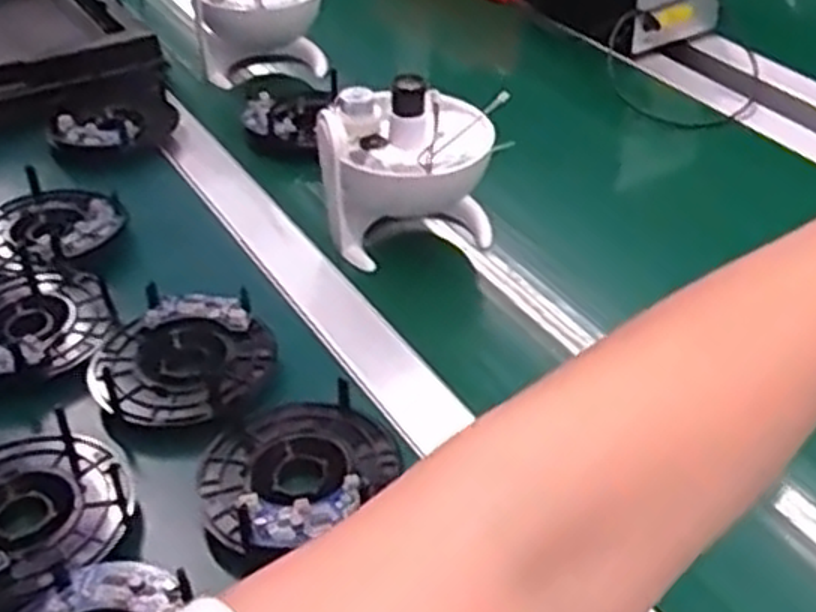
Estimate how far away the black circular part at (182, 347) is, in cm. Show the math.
Edges: (90, 360), (277, 360)
Real size ~ 11.0 cm
Apparent size = 277 - 90 = 187 px
Focal length ~ 970 px
Distance from the camera = focal length * real size / apparent size = 970 * 11.0 / 187 = 57.1 cm
